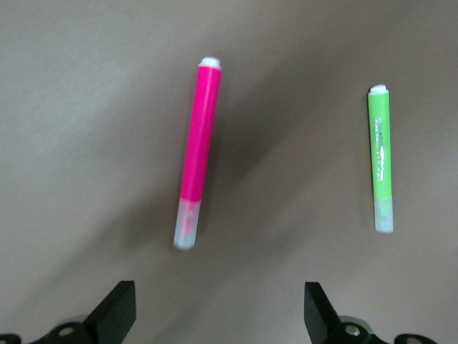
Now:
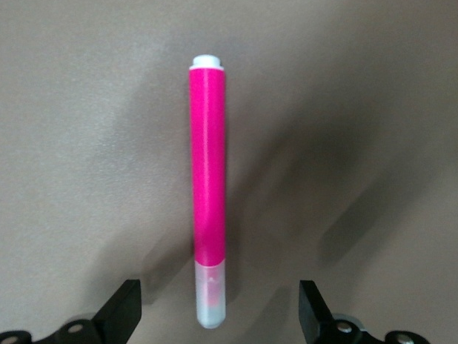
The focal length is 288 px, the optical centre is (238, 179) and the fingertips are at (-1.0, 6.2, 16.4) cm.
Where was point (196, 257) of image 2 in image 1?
[182, 195]
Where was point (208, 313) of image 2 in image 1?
[184, 237]
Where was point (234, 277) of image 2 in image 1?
[203, 221]
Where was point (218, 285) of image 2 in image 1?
[193, 218]
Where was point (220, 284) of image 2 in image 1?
[195, 218]
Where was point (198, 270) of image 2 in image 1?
[181, 205]
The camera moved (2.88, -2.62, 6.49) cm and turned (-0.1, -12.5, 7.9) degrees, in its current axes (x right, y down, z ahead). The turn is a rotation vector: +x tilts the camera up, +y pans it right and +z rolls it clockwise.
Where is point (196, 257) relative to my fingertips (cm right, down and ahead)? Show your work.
Match in image 1: (182, 195)
Lens distortion: small
Corrected for the turn = (182, 195) rotated by (0.1, 12.5, -7.9) degrees = (248, 197)
Disparity in y = 197 − 257 = -60 px
Pixels from centre = 197 − 179 = 18 px
Depth = (focal length × move down − pixels from centre × move ahead) / disparity = (288 × (-2.62) − 18 × 6.49) / (-60) = (-754.56 − 116.82) / (-60) = -871.38 / (-60) = 14.5 cm
Right of the camera = (x − centre x) × depth / focal length = (196 − 238) × 14.5 / 288 = -2.1 cm
Down from the camera = (y − centre y) × depth / focal length = (257 − 179) × 14.5 / 288 = 3.9 cm
Offset = (right, down, depth) − fingertips = (-2.1, 3.9, 14.5) − (-1.0, 6.2, 16.4) = (-1.1, -2.3, -1.9) cm
Between the fingers? no
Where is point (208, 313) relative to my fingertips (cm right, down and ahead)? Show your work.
Match in image 1: (184, 237)
Lens distortion: small
Corrected for the turn = (184, 237) rotated by (0.1, 12.5, -7.9) degrees = (256, 238)
Disparity in y = 238 − 313 = -75 px
Pixels from centre = 238 − 179 = 59 px
Depth = (focal length × move down − pixels from centre × move ahead) / disparity = (288 × (-2.62) − 59 × 6.49) / (-75) = (-754.56 − 382.91) / (-75) = -1137.47 / (-75) = 15.2 cm
Right of the camera = (x − centre x) × depth / focal length = (208 − 238) × 15.2 / 288 = -1.6 cm
Down from the camera = (y − centre y) × depth / focal length = (313 − 179) × 15.2 / 288 = 7.1 cm
Offset = (right, down, depth) − fingertips = (-1.6, 7.1, 15.2) − (-1.0, 6.2, 16.4) = (-0.6, 0.9, -1.2) cm
Between the fingers? yes
